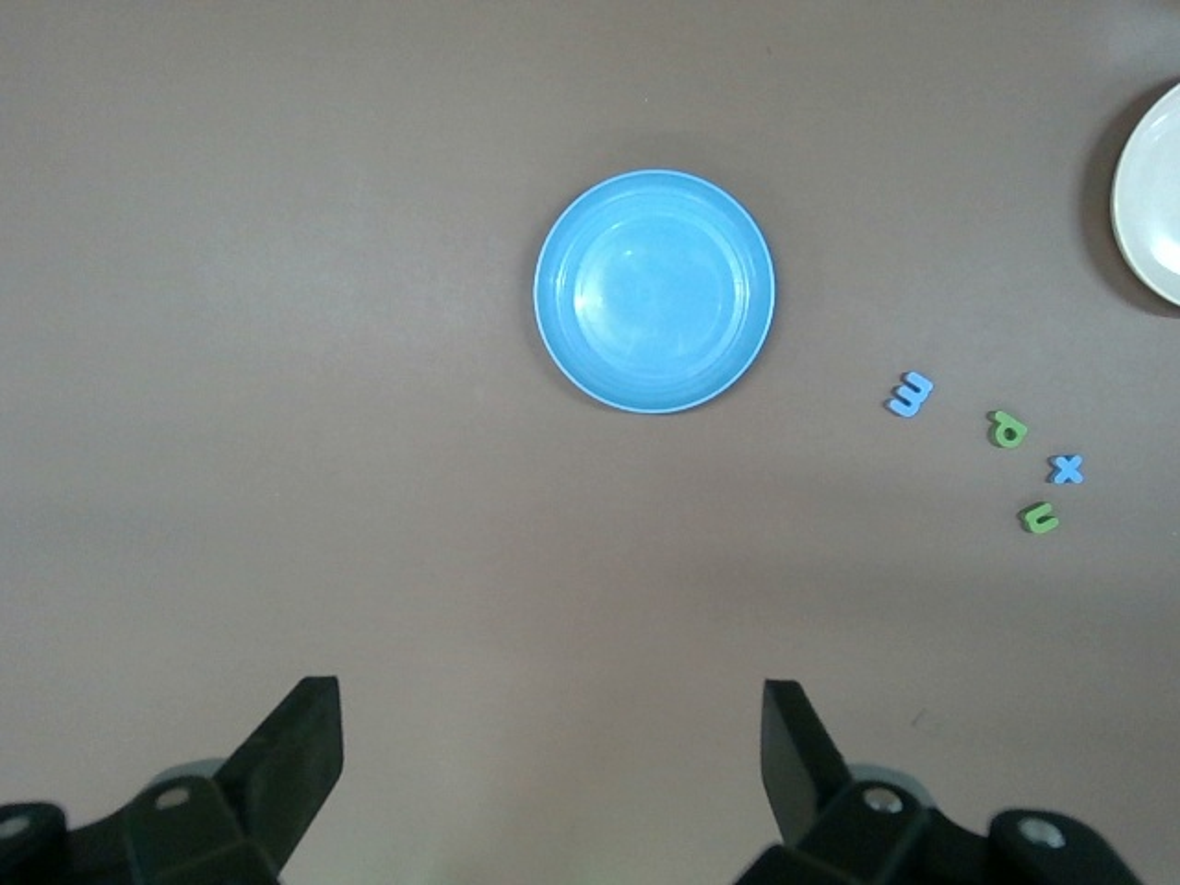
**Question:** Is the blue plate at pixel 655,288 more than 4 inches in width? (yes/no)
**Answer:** yes

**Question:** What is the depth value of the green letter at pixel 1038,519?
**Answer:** 24.8 inches

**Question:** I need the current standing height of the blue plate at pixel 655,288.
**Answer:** 0.8 inches

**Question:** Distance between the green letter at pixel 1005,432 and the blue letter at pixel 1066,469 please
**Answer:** 2.5 inches

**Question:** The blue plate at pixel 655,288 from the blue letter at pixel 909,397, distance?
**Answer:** 9.5 inches

